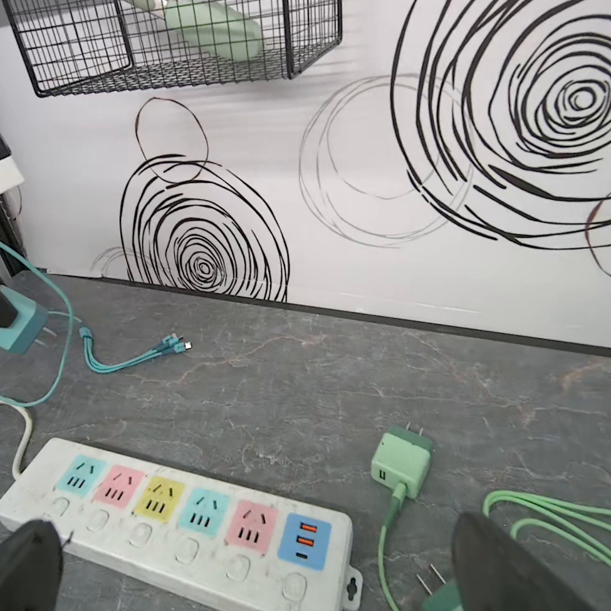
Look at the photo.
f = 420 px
**Can you confirm the teal plug at [15, 336] lies to the right of the end effector? Reply YES or NO.**
NO

**How far ahead of the fingertips is the teal plug at [15, 336], measured along the gripper's pointing direction?**
25 cm

**What horizontal-and-vertical displacement aligns the gripper with the white power strip at [237, 548]?**
left 2 cm, then down 21 cm

